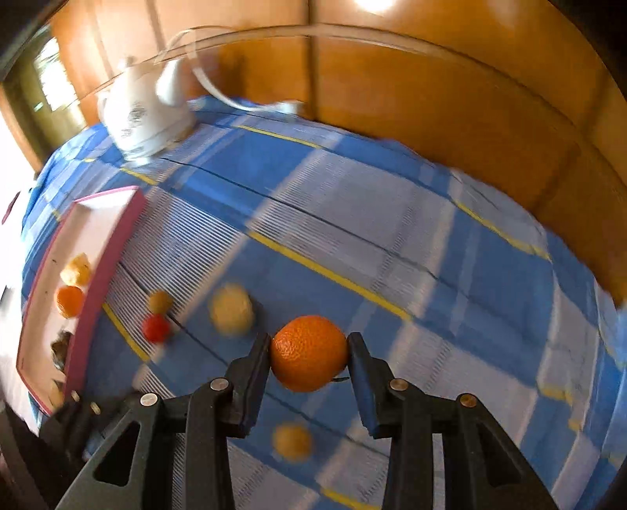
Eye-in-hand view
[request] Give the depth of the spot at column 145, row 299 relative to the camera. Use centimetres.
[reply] 19.3 cm
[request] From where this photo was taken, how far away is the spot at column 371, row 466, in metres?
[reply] 0.130 m
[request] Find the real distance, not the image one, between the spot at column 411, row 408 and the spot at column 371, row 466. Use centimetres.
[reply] 12.1 cm
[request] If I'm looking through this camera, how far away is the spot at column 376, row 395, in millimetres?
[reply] 72 mm
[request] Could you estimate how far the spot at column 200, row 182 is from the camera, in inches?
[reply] 10.2 in
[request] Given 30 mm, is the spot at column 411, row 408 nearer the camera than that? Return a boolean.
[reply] false
